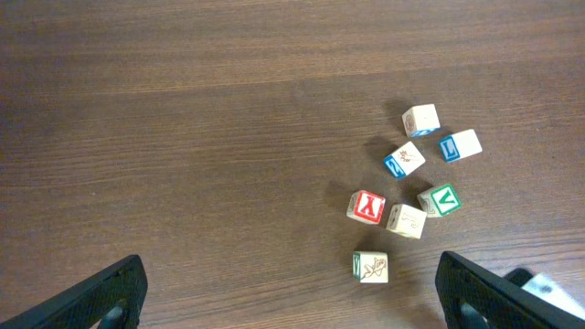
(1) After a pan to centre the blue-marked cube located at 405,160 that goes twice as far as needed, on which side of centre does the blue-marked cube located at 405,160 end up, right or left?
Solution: left
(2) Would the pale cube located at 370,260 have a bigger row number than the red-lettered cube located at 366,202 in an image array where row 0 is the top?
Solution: yes
